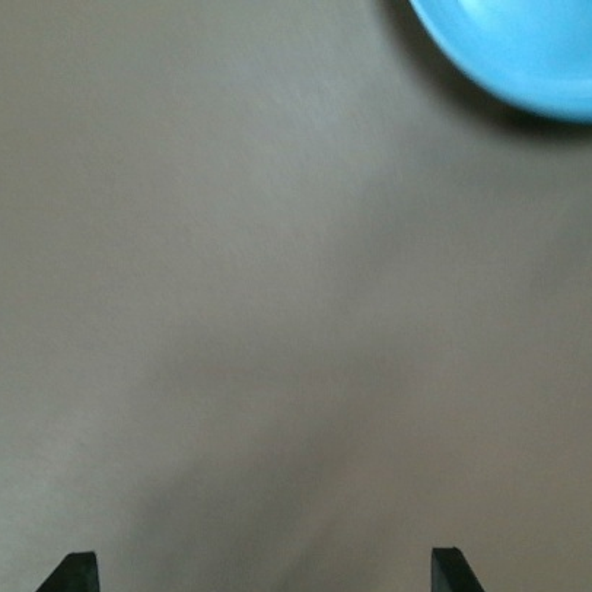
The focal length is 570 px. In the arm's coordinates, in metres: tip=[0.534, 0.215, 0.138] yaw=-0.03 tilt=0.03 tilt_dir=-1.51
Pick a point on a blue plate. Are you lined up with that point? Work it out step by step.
Blue plate: pixel (565, 59)
Going straight down, the gripper lands at: (280, 423)
Gap right in the picture: about 0.144 m
Gap up in the picture: about 0.183 m
Picture right, in the arm's axes = (cos(yaw), sin(yaw)) = (cos(-0.03), sin(-0.03)) = (1.000, -0.030)
Picture up, in the arm's axes = (-sin(yaw), cos(yaw)) = (0.030, 1.000)
Move = gap right * picture right + gap up * picture up = 0.144 * (1.000, -0.030) + 0.183 * (0.030, 1.000) = (0.149, 0.179) m
Target = tip + move = (0.534, 0.215) + (0.149, 0.179) = (0.683, 0.394) m
Distance to move = sqrt(0.149^2 + 0.179^2) = 0.233 m
Lined up (within 0.02 m)? 0.233 >= 0.02, so no
